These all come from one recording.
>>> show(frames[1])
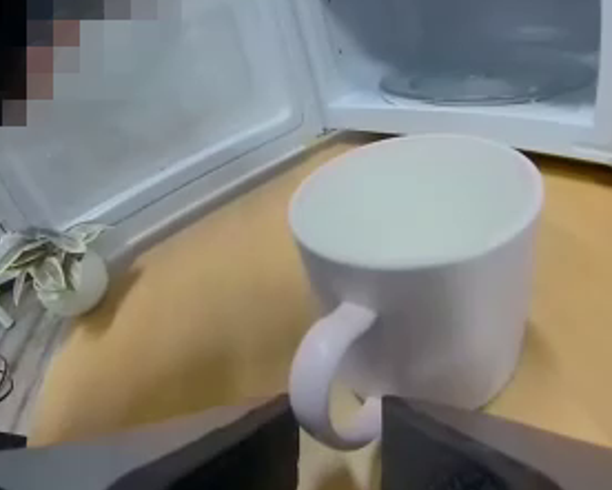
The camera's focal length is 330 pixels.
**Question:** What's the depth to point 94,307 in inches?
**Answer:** 10.5 inches

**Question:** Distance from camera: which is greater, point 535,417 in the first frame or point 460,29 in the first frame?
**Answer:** point 460,29 in the first frame

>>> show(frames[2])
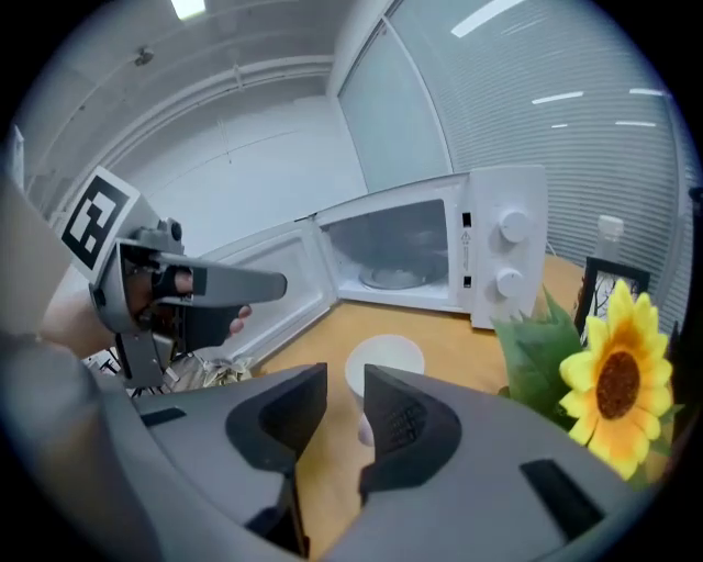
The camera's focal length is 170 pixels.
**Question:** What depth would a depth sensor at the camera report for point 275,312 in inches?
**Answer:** 13.8 inches

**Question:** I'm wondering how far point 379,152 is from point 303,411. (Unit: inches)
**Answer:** 68.4 inches

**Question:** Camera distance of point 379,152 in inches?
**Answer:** 49.6 inches

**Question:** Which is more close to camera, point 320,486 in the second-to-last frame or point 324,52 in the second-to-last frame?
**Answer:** point 320,486 in the second-to-last frame

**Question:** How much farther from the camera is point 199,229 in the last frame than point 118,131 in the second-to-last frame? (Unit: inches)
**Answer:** 44.1 inches

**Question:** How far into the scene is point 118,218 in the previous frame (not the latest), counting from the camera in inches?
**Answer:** 11.8 inches

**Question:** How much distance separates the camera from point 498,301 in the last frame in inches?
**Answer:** 7.9 inches

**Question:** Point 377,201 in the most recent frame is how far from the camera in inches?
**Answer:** 11.0 inches

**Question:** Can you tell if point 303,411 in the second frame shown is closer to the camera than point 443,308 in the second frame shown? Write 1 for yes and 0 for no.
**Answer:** 1

